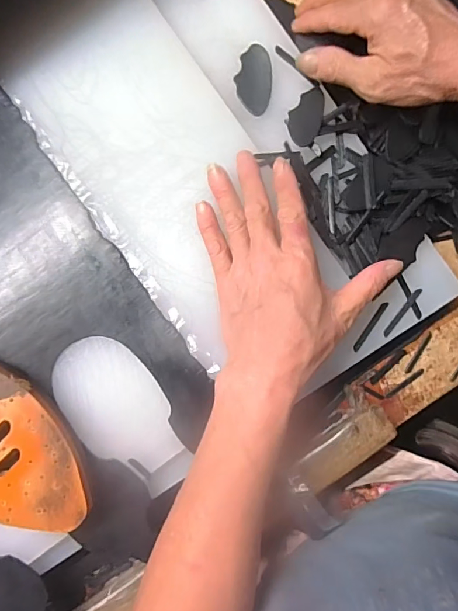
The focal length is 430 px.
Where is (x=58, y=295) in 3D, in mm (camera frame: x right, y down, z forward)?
(-138, -8, 347)

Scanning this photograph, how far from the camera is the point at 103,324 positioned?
0.346 meters

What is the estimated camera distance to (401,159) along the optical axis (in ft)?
1.166

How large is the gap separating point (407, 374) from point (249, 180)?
0.224 meters

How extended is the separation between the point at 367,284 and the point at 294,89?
0.581 ft

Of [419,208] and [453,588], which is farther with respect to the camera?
[419,208]

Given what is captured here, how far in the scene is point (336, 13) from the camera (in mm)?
328

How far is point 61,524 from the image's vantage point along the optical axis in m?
0.319

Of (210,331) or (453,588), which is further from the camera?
(210,331)

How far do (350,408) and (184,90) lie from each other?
308 mm

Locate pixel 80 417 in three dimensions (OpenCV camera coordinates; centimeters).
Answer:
(-12.1, 9.2, 35.0)

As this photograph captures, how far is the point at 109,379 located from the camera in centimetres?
34.9

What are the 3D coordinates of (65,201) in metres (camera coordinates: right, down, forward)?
(-0.132, -0.085, 0.347)

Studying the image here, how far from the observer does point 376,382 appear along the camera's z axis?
0.391 meters

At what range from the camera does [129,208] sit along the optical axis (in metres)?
0.349

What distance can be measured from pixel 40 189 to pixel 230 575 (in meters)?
0.320

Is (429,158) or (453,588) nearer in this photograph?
(453,588)

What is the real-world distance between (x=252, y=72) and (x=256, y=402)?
271mm

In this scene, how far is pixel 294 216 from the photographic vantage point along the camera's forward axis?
0.315 metres

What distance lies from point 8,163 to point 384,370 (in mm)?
367

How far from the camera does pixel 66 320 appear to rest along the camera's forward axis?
347 millimetres
